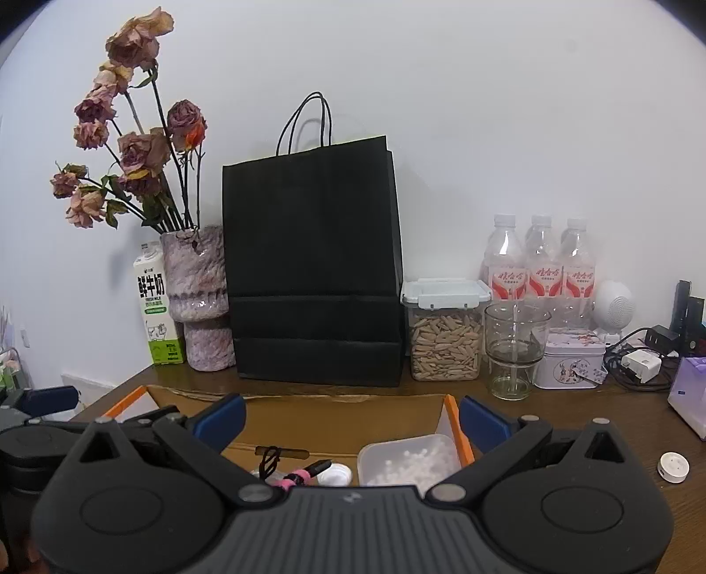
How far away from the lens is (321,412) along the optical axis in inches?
11.57

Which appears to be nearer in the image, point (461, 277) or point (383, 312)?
point (383, 312)

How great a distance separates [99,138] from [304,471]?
596 millimetres

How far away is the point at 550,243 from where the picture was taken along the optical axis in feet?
1.421

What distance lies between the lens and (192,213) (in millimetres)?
486

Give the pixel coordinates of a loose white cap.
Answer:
(673, 468)

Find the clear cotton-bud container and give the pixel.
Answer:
[407,459]

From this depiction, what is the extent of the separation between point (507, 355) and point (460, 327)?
0.072 metres

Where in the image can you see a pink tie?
(291, 475)

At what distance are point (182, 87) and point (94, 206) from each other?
12.76 inches

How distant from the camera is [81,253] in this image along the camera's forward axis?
675 millimetres

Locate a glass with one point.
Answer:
[514, 348]

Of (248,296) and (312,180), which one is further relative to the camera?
(248,296)

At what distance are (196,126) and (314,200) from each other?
18.4 centimetres

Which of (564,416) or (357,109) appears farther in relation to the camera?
(357,109)

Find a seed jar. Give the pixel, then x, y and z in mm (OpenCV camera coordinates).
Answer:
(445, 335), at (119, 21, 419)

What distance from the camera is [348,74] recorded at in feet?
1.418

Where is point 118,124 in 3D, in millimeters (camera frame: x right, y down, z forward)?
(-574, -472, 533)

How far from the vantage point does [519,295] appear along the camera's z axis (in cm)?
42.3

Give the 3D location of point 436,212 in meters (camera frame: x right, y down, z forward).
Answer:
(0.127, -0.164, 0.480)

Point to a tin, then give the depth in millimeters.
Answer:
[569, 360], 366 millimeters

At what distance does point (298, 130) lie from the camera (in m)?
0.480

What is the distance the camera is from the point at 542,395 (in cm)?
37.2
